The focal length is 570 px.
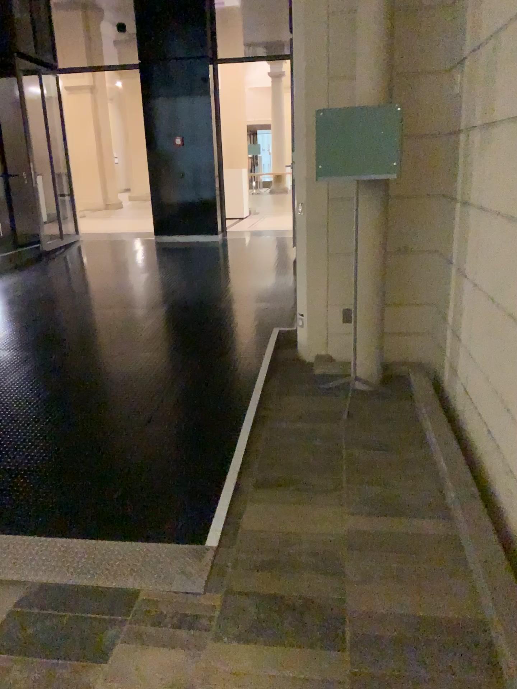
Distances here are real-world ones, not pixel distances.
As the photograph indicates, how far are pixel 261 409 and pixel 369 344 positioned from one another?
862 mm

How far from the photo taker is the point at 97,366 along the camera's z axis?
421cm

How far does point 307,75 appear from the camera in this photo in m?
4.00

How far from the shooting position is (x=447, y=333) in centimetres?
373

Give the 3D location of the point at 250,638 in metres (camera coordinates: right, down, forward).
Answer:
(-0.03, 0.99, 1.92)

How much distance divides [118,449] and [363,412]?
152 cm

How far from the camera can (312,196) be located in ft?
13.7

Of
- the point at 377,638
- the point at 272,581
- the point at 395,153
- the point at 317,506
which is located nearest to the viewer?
the point at 377,638

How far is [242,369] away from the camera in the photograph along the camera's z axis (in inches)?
162

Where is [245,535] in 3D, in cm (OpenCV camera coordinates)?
(-6, 83, 246)

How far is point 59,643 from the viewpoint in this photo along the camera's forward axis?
1931mm

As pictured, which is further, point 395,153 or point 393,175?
point 393,175

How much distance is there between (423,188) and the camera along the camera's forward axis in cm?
409

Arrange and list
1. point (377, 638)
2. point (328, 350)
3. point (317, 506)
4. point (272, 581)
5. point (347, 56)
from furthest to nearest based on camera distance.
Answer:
1. point (328, 350)
2. point (347, 56)
3. point (317, 506)
4. point (272, 581)
5. point (377, 638)

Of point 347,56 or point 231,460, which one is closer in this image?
point 231,460

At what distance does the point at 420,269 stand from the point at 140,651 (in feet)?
10.7

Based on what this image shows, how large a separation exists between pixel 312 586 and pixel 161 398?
1.85 m

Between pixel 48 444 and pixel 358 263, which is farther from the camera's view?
pixel 358 263

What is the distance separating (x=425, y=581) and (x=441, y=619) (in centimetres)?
19

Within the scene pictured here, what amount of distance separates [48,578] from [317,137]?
2767 mm

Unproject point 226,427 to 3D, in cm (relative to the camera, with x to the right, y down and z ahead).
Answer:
(-19, 50, 334)

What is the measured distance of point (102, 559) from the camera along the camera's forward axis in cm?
231

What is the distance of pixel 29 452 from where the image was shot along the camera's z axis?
311cm
